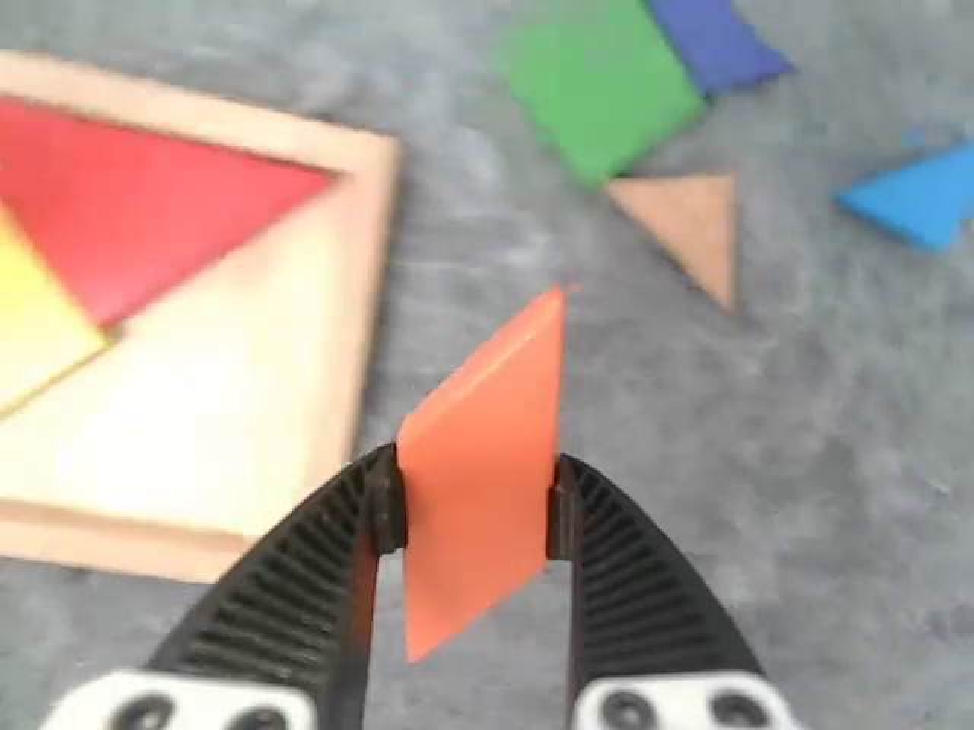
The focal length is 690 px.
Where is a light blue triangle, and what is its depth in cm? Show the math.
Pixel: (921, 190)
Endpoints: (902, 166), (937, 250)
Size in the image = sqrt((937 - 902)^2 + (250 - 166)^2) = 91 px
Actual size: about 2.5 cm
Depth = focal length * actual size / size in the image = 690 * 2.5 / 91 = 19.0 cm
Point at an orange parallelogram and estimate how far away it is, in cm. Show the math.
Pixel: (478, 440)
Endpoints: (399, 469), (552, 478)
Size in the image = sqrt((552 - 399)^2 + (478 - 469)^2) = 153 px
Actual size: about 2.8 cm
Depth = focal length * actual size / size in the image = 690 * 2.8 / 153 = 12.6 cm
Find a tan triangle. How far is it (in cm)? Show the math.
Pixel: (684, 225)
Endpoints: (665, 249), (734, 178)
Size in the image = sqrt((734 - 665)^2 + (249 - 178)^2) = 99 px
Actual size: about 2.7 cm
Depth = focal length * actual size / size in the image = 690 * 2.7 / 99 = 18.8 cm
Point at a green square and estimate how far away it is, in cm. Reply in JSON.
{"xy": [601, 76], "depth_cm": 16.7}
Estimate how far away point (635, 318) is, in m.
0.193
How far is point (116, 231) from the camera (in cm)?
16.8
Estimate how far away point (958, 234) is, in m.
0.199
